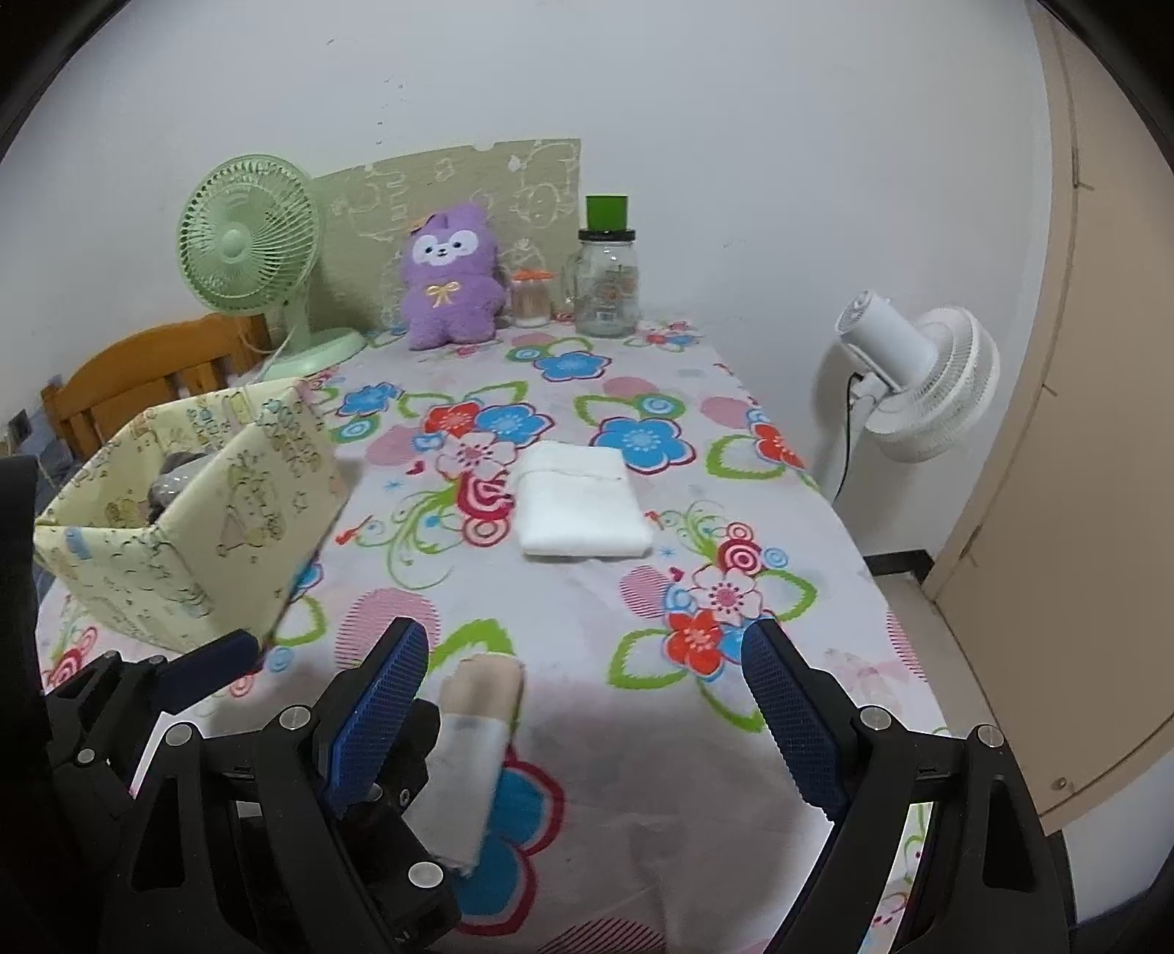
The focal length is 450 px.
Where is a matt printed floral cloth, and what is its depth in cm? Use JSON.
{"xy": [631, 588], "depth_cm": 23.5}
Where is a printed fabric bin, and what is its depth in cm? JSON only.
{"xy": [212, 529], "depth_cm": 15.7}
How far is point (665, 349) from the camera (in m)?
0.52
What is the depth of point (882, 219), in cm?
55.0
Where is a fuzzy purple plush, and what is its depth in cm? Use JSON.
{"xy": [450, 283], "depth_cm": 51.8}
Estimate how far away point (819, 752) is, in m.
0.07
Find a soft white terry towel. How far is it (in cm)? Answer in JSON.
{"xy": [579, 511], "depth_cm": 24.6}
